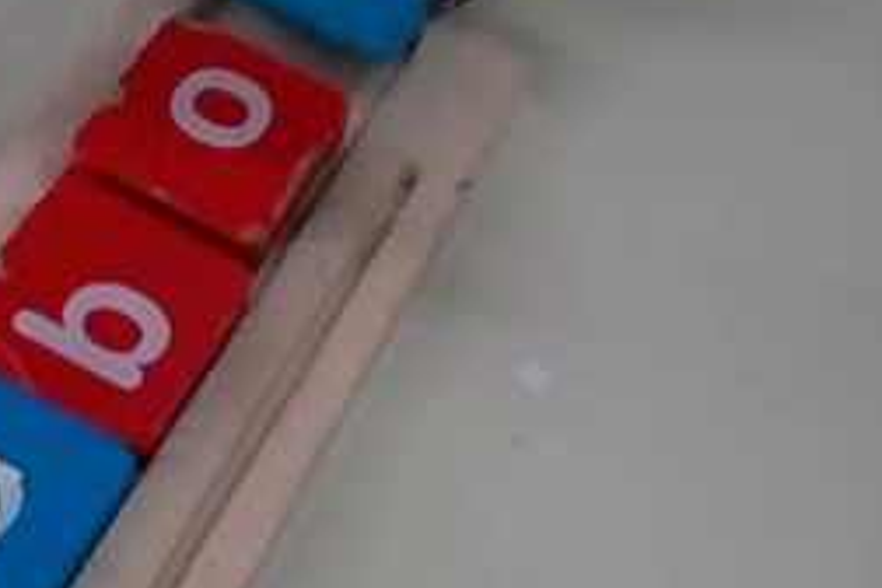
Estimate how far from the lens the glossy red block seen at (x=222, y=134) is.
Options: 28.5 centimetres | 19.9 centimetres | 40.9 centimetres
19.9 centimetres
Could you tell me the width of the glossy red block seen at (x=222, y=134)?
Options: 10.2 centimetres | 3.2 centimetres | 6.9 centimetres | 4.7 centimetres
3.2 centimetres
